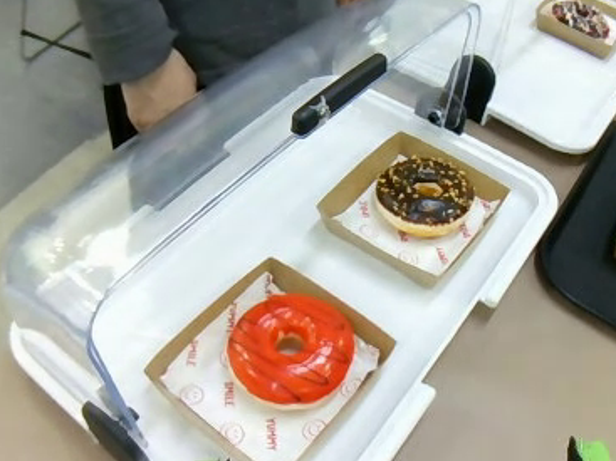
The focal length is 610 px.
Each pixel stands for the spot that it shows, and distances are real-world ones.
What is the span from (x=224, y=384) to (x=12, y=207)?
1.616 meters

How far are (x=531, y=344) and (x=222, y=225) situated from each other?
29.3 cm

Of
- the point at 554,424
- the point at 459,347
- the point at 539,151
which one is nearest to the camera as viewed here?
the point at 554,424

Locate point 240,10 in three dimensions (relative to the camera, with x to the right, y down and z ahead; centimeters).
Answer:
(-8.5, -26.8, 70.9)

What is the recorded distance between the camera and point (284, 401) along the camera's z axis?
420 mm

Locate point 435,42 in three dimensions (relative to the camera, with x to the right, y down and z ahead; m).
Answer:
(0.111, -0.170, 0.520)

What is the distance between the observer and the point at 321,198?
0.541m

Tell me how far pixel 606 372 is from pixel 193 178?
14.94 inches

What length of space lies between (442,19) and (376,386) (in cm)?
29.4

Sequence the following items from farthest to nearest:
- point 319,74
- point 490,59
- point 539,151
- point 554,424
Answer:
point 490,59 > point 539,151 > point 554,424 > point 319,74

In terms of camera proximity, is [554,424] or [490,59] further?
[490,59]

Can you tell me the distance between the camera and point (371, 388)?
44.6cm

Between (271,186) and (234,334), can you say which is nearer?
(234,334)

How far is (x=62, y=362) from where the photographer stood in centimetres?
38.3

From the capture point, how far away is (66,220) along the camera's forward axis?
1.076 feet

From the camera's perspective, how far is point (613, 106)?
68.7 cm

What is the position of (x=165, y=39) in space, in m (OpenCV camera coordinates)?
(-0.165, -0.219, 0.662)

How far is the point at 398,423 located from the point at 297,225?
212 millimetres

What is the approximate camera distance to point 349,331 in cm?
45.7

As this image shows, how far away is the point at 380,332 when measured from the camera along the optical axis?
458 millimetres

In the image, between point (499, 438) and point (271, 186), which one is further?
point (271, 186)

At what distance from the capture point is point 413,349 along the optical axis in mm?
467

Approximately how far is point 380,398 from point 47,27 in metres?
2.568
